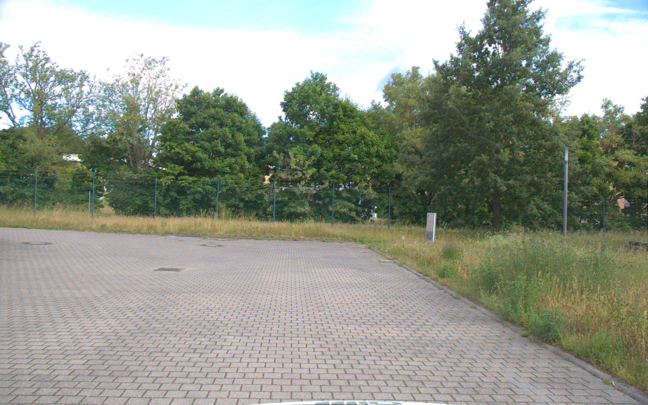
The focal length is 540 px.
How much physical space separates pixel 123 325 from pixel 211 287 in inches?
140

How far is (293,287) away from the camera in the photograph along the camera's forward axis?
10.3 meters

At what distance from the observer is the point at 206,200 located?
3911cm

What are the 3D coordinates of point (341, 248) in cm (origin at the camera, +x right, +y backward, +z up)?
(44, -1964, -169)

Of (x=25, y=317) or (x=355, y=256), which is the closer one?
(x=25, y=317)

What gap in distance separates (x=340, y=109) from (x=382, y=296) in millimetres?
33373

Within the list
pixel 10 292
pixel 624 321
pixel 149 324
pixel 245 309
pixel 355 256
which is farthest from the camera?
pixel 355 256

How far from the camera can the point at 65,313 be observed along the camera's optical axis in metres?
7.24

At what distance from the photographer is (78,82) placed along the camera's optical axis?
41.9 meters

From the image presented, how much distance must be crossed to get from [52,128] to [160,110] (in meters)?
8.75

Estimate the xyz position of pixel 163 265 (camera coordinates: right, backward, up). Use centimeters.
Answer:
(-420, -1377, -160)

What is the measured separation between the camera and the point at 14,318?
6.75 metres

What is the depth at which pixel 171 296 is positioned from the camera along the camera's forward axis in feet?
29.3

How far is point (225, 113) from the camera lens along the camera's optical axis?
4199cm

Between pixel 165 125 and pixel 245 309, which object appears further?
pixel 165 125

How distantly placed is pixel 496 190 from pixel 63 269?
18.0 meters

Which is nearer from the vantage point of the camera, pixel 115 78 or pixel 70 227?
pixel 70 227

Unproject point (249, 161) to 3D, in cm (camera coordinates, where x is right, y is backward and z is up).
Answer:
(-622, -4236, 281)

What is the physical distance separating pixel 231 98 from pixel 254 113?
430cm

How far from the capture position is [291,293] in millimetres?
9548

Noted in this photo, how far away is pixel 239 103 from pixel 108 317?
36135 millimetres

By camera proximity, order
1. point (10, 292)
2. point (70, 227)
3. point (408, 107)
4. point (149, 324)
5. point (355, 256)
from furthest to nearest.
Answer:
point (408, 107) → point (70, 227) → point (355, 256) → point (10, 292) → point (149, 324)

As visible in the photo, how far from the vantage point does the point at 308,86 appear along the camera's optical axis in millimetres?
41726
